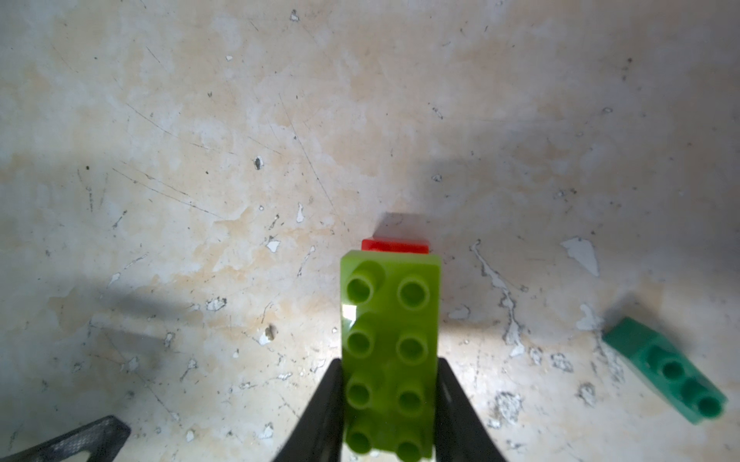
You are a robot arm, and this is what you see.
1. Using depth, how far is the point at (375, 117) from the point at (553, 116) (centimeters)? A rough figure will do.
roughly 9 cm
2. Which is closer to the camera if you compare the point at (309, 76) and the point at (553, 116)?
the point at (553, 116)
3. What is the distance between the camera and the point at (375, 117) (centimeters)? A rough figure will do.
roughly 14 cm
4. What's the z-distance of the point at (352, 163) from the camera (centimeters)? A rough figure will do.
roughly 14 cm
